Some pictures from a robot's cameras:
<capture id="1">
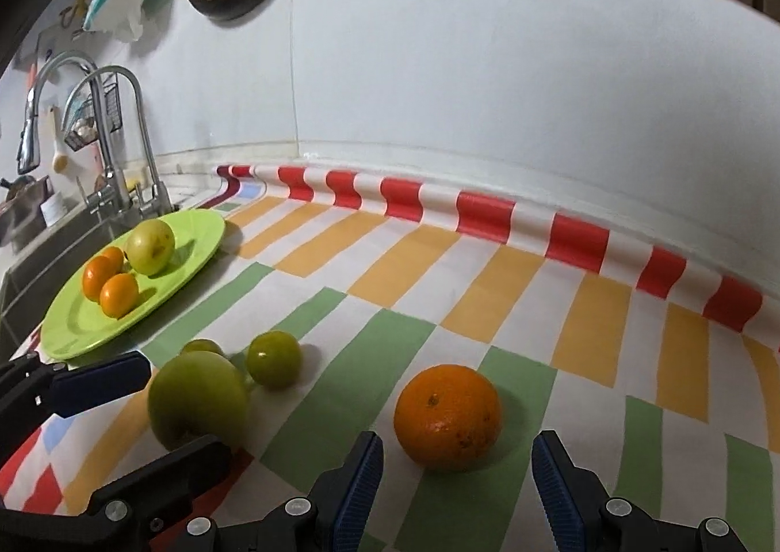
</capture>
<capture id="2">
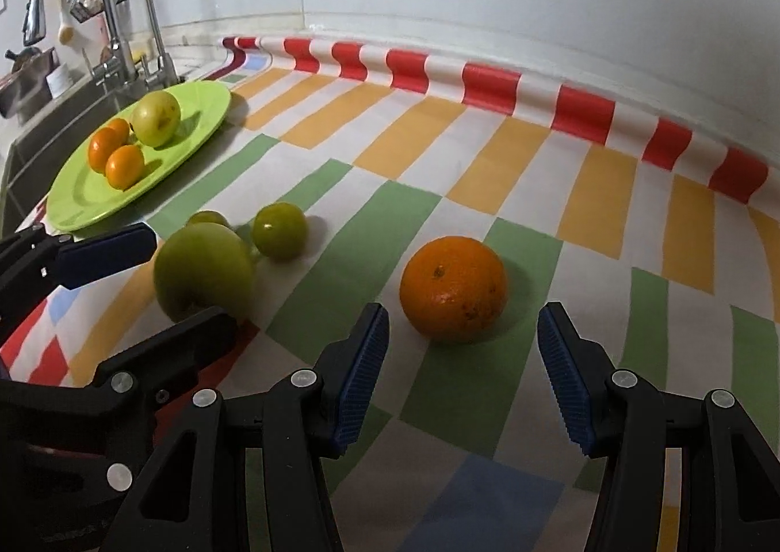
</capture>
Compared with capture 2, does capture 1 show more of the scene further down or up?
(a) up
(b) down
(a) up
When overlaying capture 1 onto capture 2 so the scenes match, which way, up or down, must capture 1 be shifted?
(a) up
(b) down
(a) up
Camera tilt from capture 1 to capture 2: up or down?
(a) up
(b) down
(b) down
